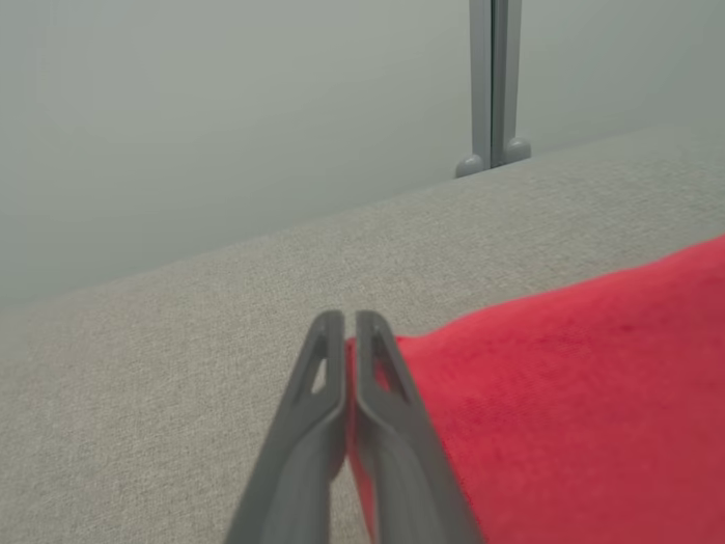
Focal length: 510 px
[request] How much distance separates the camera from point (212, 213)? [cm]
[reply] It's 60 centimeters away.
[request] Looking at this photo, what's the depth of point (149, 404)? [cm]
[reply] Roughly 24 centimeters.
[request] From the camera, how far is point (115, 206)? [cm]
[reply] About 56 centimeters.
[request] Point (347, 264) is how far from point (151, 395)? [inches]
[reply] The distance is about 5 inches.
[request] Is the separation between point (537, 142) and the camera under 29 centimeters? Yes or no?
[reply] No
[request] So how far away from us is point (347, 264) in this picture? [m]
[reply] I'd say 0.31 meters.
